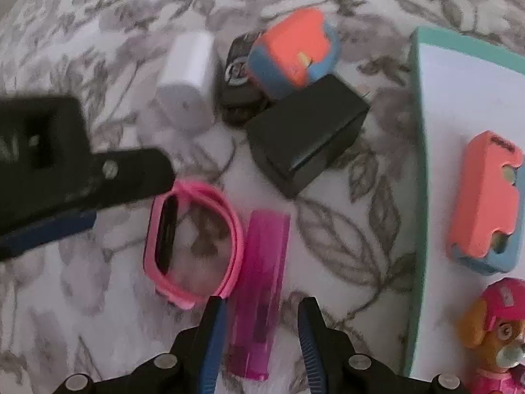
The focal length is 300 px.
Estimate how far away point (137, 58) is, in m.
0.200
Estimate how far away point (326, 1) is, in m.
0.181
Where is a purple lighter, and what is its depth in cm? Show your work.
Pixel: (258, 288)
Endpoints: (242, 378), (268, 210)
Apparent span = sqrt((268 - 242)**2 + (378 - 210)**2) = 170 px
Actual span ~ 8.0 cm
Depth = focal length * actual span / apparent span = 300 * 8.0 / 170 = 14.1 cm
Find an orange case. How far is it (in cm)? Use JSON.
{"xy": [488, 200], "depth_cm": 11.0}
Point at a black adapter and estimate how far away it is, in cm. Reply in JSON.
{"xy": [307, 132], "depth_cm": 11.6}
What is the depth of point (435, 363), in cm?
11.6
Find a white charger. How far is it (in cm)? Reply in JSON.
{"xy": [185, 73], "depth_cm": 13.4}
